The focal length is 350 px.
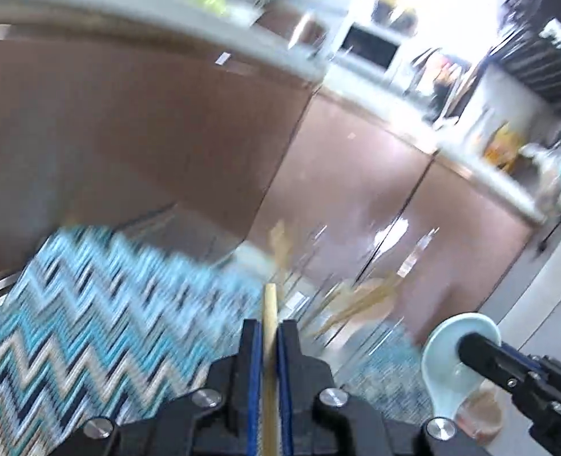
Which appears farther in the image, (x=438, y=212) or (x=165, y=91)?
(x=438, y=212)

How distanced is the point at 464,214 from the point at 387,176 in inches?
11.70

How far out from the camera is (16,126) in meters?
0.271

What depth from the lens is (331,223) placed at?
1240 millimetres

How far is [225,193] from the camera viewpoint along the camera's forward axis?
931 mm

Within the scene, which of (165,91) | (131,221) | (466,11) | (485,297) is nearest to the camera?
(165,91)

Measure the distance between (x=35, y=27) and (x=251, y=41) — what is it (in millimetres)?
433

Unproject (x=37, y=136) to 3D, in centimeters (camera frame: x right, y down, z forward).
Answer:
(-26.3, -10.2, 30.5)

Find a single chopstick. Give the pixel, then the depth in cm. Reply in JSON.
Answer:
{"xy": [271, 452], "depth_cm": 9.9}

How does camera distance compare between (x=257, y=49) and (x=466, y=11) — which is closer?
(x=257, y=49)

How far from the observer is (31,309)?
0.293m

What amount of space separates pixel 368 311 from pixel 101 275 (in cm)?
32.3

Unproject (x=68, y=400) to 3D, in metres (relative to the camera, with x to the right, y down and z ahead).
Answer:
(-0.187, 0.152, 0.241)

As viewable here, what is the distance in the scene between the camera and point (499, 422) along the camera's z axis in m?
0.766

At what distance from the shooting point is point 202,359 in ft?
1.185

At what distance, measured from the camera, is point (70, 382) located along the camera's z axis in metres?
0.257

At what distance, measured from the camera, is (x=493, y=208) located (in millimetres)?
1019

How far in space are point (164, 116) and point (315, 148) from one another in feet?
2.444
